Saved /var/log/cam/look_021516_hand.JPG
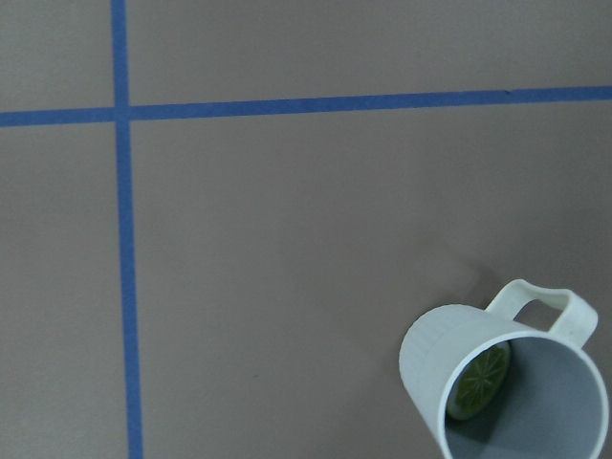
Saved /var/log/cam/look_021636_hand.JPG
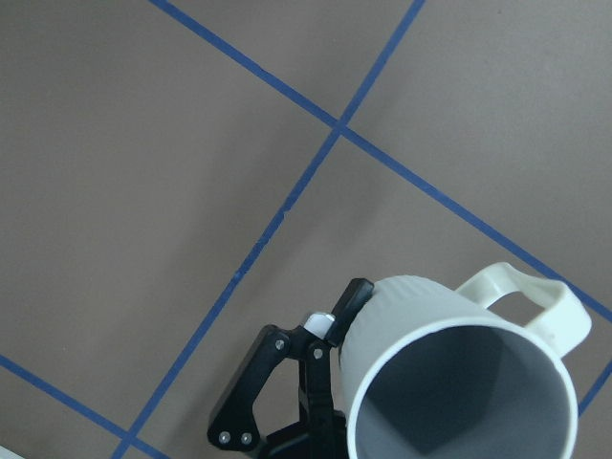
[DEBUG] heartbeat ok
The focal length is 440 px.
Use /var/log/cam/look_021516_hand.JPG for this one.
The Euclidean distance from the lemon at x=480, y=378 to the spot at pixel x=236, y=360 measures 0.159 m.
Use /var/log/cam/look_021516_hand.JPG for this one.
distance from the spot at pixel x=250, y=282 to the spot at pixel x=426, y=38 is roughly 0.206 m
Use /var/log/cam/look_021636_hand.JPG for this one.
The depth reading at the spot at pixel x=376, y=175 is 0.459 m.
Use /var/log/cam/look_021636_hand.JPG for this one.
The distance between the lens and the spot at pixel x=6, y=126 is 0.441 m.
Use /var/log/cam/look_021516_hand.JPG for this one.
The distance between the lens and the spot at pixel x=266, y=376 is 0.301 m.
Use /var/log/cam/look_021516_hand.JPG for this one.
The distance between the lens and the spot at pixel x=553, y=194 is 0.308 m.
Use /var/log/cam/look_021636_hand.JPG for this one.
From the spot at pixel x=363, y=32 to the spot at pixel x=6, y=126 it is 0.369 m.
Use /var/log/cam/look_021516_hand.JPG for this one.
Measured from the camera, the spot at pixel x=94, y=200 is 0.296 m away.
